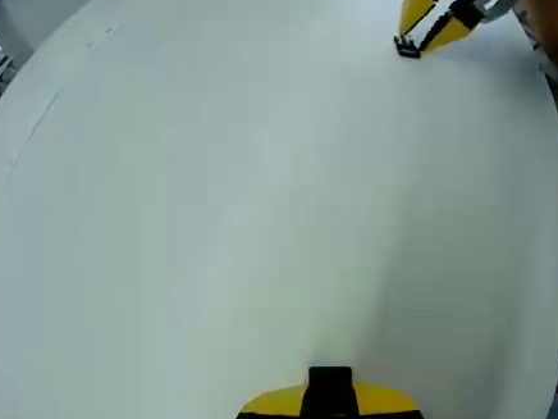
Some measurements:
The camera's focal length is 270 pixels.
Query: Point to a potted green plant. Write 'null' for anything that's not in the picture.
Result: null
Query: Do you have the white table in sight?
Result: Yes
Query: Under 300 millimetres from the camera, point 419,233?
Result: Yes
